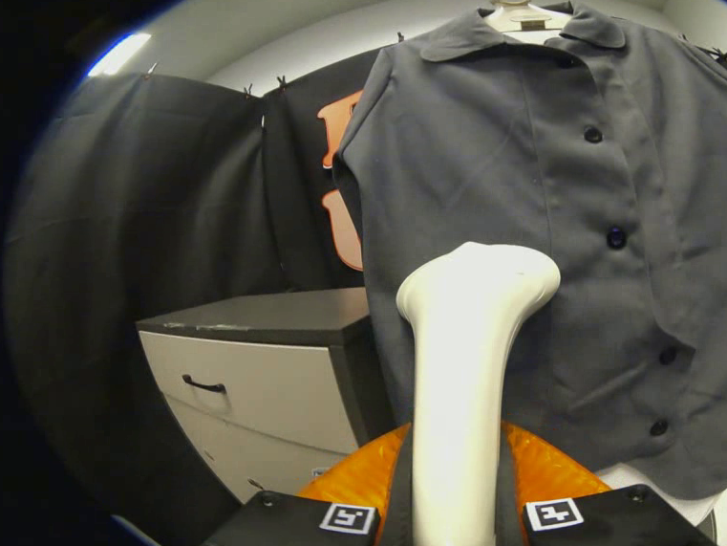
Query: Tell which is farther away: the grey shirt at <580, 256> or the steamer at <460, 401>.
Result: The grey shirt.
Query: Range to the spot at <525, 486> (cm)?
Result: Roughly 6.5 cm.
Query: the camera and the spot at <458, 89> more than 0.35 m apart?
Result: No.
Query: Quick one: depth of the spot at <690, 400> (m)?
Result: Roughly 0.132 m.
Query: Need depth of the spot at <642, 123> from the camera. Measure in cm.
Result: Roughly 16.0 cm.
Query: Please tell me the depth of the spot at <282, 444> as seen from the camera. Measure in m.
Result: Roughly 0.378 m.
